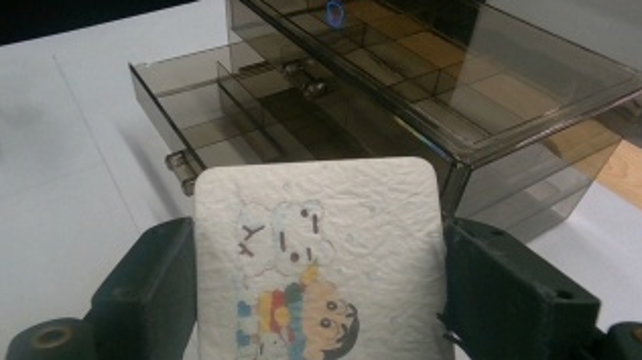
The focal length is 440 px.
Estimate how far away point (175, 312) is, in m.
0.08
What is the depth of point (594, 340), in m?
0.06
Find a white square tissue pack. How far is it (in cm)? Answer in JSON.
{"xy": [319, 230], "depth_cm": 9.0}
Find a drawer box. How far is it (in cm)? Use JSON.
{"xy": [309, 78], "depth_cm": 24.7}
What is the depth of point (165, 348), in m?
0.07
